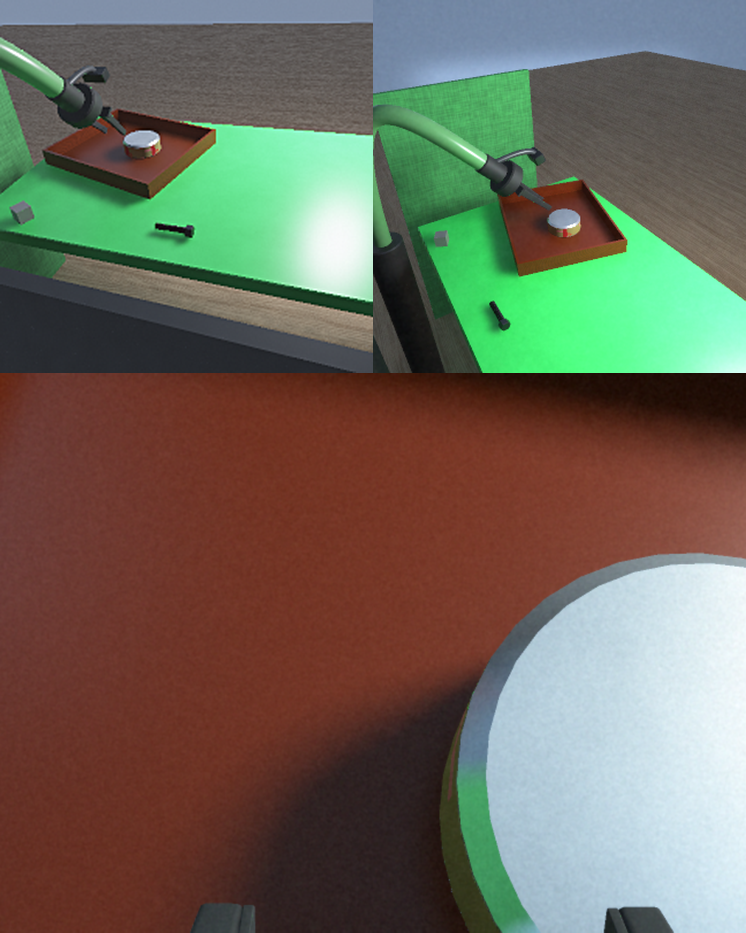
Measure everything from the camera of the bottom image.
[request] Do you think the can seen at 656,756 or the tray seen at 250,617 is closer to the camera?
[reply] can
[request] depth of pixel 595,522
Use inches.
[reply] 8.1
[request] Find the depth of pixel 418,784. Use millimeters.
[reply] 183
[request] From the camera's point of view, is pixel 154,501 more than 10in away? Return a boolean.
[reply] false
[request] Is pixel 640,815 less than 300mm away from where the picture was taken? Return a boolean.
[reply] true
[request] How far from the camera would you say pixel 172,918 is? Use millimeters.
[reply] 172
